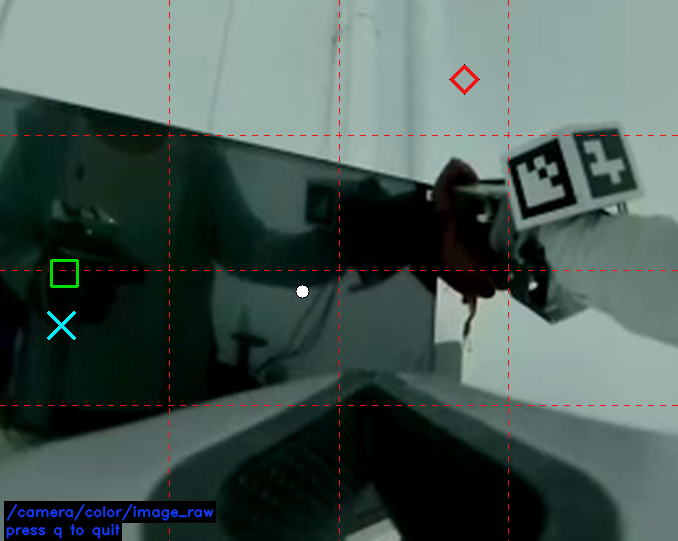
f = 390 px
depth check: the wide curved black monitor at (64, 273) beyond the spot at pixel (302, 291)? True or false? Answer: False
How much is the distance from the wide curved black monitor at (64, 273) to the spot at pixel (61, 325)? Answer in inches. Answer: 1.3
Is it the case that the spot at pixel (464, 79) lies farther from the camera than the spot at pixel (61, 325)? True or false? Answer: True
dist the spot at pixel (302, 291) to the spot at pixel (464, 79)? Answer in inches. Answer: 34.3
